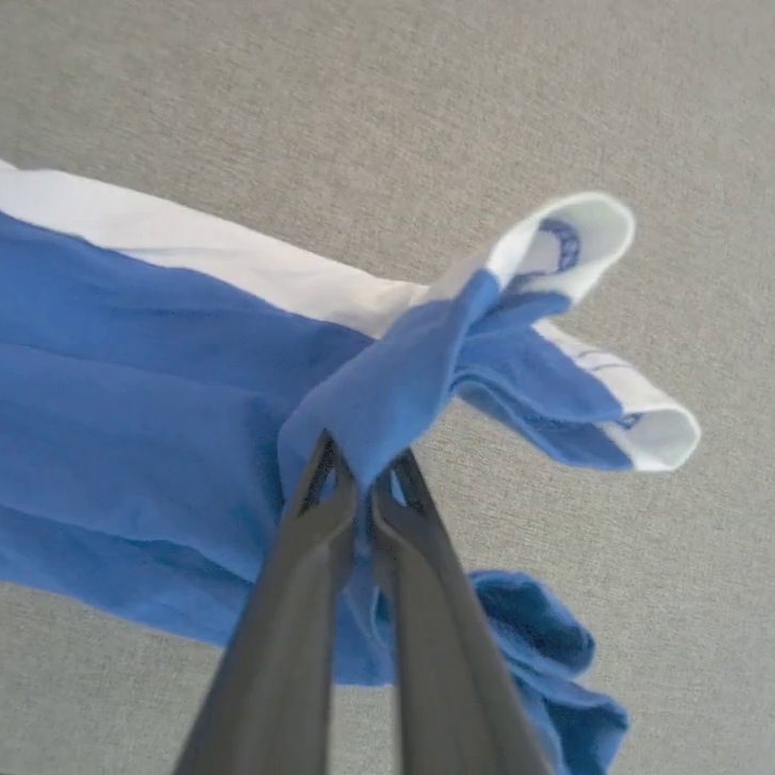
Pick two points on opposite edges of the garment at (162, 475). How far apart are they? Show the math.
Actual size ≈ 14.3 cm
Edge pixels: (147, 624), (190, 210)
Size in pixels = √((190 - 147)² + (624 - 210)²) = 416 px
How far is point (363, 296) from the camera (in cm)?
19.4
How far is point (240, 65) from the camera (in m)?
0.20
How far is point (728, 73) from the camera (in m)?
0.27
